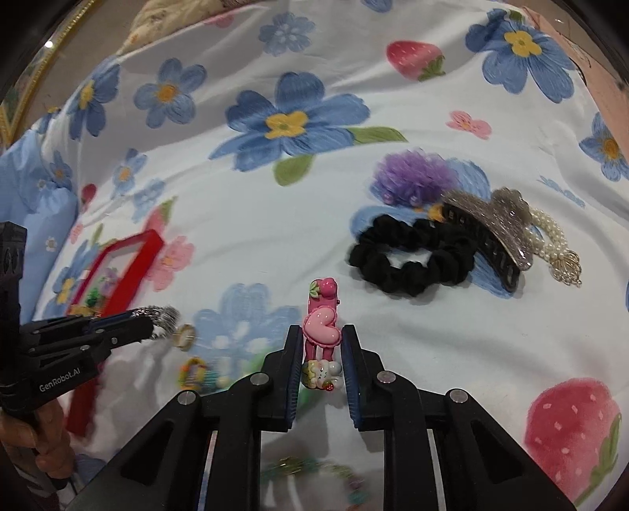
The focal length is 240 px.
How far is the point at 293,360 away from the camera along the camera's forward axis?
9.2 centimetres

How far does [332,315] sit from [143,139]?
60.1 cm

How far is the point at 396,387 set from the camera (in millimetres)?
71

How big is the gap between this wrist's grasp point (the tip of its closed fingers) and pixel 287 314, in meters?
0.046

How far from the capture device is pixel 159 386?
148 mm

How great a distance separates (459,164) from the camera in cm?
21.7

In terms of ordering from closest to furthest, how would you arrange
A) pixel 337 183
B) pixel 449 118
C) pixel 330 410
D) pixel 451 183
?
1. pixel 330 410
2. pixel 451 183
3. pixel 337 183
4. pixel 449 118

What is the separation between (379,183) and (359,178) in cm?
3.2

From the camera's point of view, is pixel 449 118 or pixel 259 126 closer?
pixel 449 118

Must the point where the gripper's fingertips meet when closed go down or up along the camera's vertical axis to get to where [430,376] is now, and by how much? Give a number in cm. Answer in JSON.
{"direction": "down", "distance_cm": 2.3}

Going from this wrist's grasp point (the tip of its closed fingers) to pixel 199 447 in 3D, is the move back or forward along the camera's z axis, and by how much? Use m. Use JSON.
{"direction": "back", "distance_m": 0.076}

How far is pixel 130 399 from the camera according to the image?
0.464ft

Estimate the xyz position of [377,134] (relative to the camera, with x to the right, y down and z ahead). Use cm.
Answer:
(8.3, -19.5, 30.1)

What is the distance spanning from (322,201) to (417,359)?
171 millimetres

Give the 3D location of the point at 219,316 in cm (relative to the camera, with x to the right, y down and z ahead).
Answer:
(-8.0, 3.7, 18.1)

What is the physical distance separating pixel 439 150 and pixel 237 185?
0.270 metres

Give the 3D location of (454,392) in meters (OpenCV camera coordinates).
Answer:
(0.046, 0.041, 0.065)

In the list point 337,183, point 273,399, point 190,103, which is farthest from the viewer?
point 190,103

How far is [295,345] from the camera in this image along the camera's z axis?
102 millimetres

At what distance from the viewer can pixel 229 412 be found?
0.060m

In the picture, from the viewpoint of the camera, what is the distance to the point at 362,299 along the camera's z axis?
15.9 centimetres

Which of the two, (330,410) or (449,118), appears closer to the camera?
(330,410)

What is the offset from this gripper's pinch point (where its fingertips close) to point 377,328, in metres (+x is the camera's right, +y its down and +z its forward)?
(0.035, -0.001, 0.015)

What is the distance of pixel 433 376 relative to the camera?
0.117m

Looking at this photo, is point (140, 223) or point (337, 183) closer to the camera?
point (337, 183)

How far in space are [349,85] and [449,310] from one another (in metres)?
0.430

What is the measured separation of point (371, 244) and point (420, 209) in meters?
0.080
